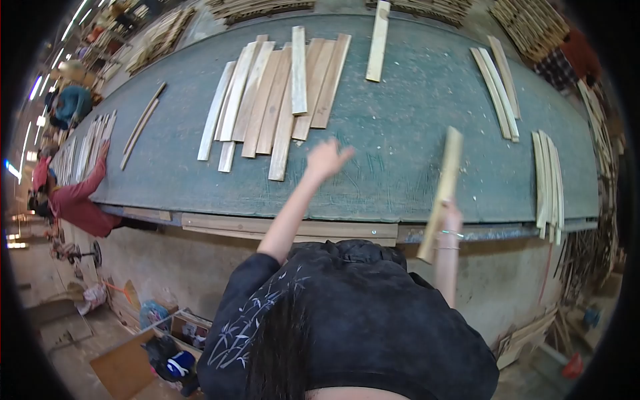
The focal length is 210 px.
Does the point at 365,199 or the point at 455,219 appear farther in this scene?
the point at 365,199

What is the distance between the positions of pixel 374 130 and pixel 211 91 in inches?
25.00

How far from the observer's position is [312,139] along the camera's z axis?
1.910ft

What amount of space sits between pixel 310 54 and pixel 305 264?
675 millimetres

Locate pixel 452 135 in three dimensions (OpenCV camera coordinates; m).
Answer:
(0.408, -0.205, 0.508)

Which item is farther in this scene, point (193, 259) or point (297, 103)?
point (193, 259)

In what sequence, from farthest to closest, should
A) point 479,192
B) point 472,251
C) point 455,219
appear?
point 472,251 > point 479,192 > point 455,219

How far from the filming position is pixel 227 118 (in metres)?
0.59

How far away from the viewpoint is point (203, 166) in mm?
619

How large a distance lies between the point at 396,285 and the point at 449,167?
0.42 metres

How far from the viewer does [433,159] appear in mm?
546

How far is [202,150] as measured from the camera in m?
0.61

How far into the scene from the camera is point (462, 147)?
527mm

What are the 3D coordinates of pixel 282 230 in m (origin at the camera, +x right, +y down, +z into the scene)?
(-0.066, 0.051, 0.358)

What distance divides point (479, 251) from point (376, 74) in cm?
144.4

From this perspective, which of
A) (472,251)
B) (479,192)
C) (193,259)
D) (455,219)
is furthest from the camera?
(193,259)

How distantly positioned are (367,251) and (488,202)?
473 millimetres

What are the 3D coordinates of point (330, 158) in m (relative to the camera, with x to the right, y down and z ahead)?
(0.021, -0.087, 0.407)

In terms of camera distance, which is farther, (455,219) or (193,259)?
(193,259)

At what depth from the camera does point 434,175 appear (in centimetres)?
54.3

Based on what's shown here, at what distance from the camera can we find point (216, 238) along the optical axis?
4.689 ft

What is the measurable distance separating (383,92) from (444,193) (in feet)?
1.21

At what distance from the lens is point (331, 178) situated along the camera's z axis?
1.871 feet
